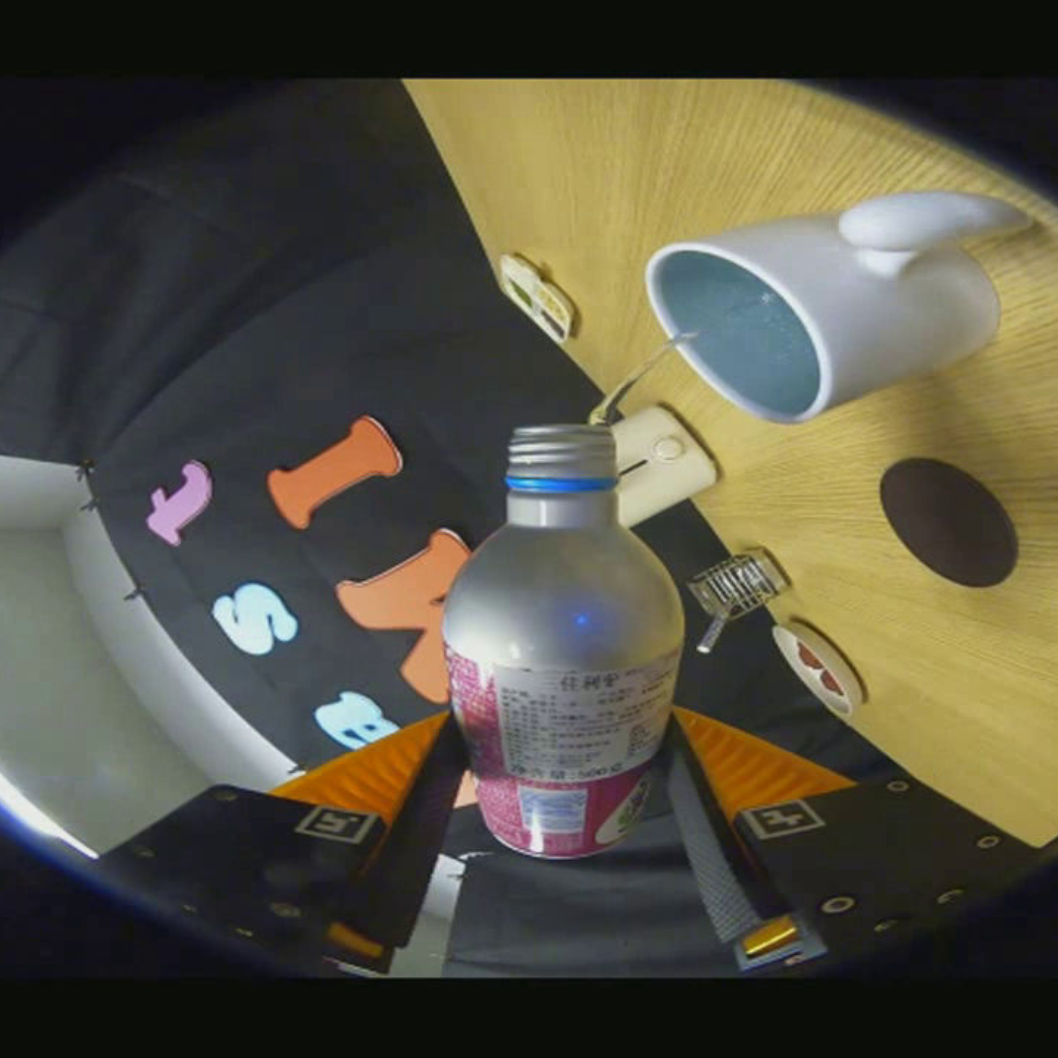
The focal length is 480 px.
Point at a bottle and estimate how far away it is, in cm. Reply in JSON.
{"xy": [563, 607], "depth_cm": 10.2}
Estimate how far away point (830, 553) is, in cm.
37.3
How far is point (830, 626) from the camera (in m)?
0.48
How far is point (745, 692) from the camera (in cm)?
93.7
